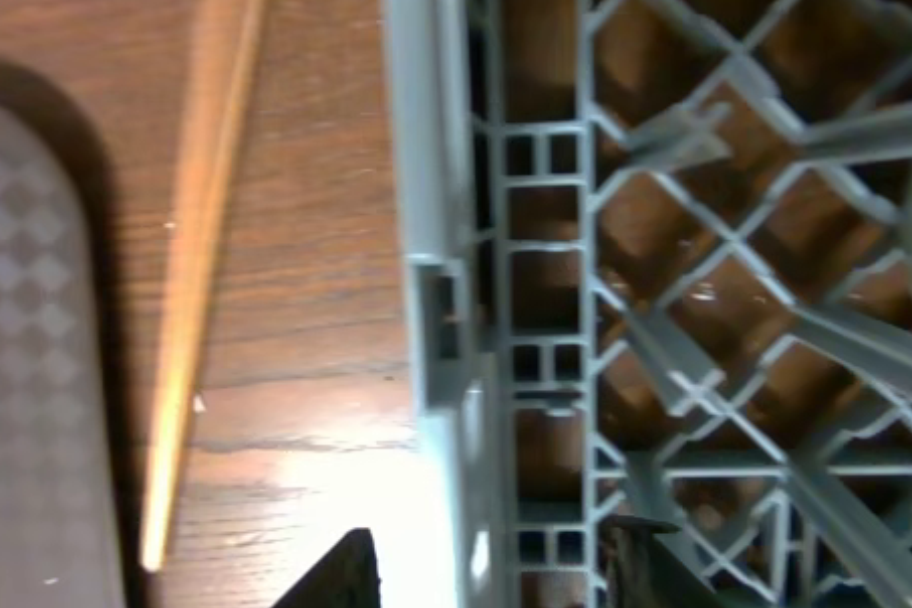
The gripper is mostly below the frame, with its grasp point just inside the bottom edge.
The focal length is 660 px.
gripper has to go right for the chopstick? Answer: no
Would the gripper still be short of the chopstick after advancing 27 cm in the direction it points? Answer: no
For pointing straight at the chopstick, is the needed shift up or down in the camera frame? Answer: up
